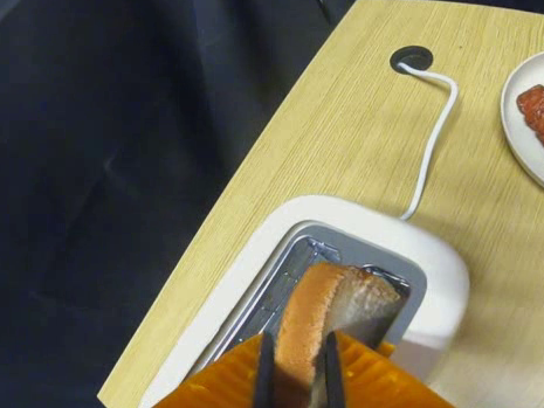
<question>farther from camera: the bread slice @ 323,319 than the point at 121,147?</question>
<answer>no</answer>
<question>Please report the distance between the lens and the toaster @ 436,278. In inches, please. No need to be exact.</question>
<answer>6in</answer>
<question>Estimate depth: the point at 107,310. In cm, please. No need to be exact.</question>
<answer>78cm</answer>
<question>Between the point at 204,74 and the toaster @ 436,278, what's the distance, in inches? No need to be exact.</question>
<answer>31in</answer>
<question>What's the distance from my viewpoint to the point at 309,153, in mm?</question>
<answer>451mm</answer>
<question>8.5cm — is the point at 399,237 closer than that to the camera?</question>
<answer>no</answer>
